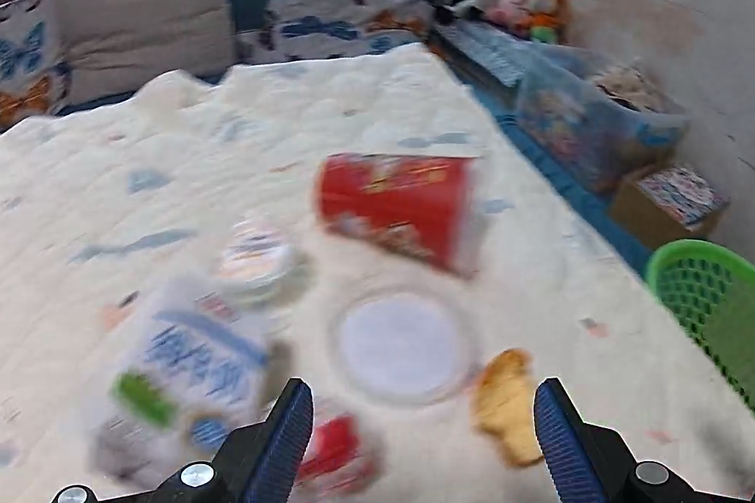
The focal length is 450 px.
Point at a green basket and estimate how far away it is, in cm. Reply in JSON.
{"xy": [737, 315], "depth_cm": 51.6}
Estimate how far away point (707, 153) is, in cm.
98.3
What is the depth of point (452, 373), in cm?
27.4
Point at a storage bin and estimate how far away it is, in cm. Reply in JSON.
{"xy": [594, 136], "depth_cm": 99.7}
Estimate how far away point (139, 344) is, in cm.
16.4
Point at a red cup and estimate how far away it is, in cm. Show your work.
Pixel: (411, 206)
Opposite edges: (395, 252), (398, 155)
Size in pixels = sqrt((398 - 395)^2 + (252 - 155)^2) = 97 px
Actual size: about 6.9 cm
Depth = focal length * actual size / size in pixels = 450 * 6.9 / 97 = 32.0 cm
